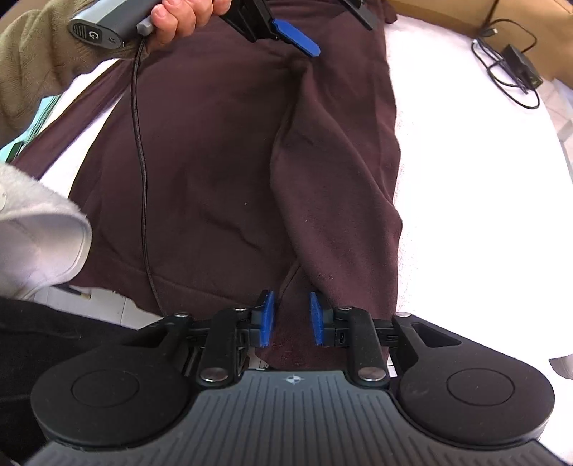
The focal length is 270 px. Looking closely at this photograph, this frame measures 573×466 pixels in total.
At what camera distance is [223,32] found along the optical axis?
0.297 m

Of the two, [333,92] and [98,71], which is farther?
[98,71]

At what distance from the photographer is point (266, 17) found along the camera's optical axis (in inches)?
6.91

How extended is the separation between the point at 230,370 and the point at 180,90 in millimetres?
316

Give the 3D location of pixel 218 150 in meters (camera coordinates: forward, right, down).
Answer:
(0.231, -0.069, -0.085)

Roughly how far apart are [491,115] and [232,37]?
36.0cm

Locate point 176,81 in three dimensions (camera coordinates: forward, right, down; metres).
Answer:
(0.272, -0.148, -0.203)

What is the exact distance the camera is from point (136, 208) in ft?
0.739

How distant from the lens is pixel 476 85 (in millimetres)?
251

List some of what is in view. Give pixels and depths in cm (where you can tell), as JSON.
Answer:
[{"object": "white folded garment", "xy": [32, 229]}, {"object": "olive sleeve", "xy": [32, 72]}, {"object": "hoodie", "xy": [201, 172], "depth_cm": 22.7}]

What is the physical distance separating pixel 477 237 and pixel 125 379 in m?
0.253

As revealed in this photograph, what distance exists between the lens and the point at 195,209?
0.717 ft

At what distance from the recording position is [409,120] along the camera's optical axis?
0.236 m

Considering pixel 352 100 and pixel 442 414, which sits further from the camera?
pixel 352 100

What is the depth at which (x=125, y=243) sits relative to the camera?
0.219 metres

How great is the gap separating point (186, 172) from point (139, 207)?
0.190 feet

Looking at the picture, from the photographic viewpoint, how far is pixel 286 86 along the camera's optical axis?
0.250 metres

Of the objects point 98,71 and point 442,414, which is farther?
point 98,71
